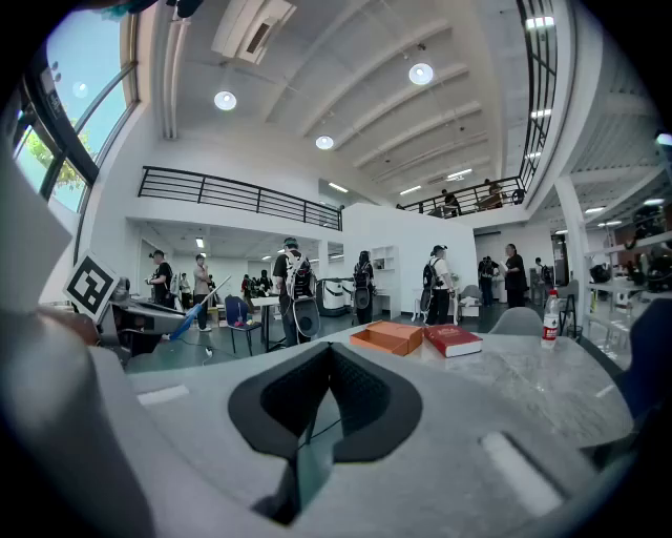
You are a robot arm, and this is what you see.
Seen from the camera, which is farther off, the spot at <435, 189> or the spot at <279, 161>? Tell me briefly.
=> My answer is the spot at <435, 189>.
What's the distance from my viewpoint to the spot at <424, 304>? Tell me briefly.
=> Roughly 9.0 feet.
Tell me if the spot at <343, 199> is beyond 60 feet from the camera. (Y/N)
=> N
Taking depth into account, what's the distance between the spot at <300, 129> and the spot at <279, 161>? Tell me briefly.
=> Estimated: 5.2 feet.
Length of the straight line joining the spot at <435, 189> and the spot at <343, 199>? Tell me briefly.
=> Close to 15.9 feet.
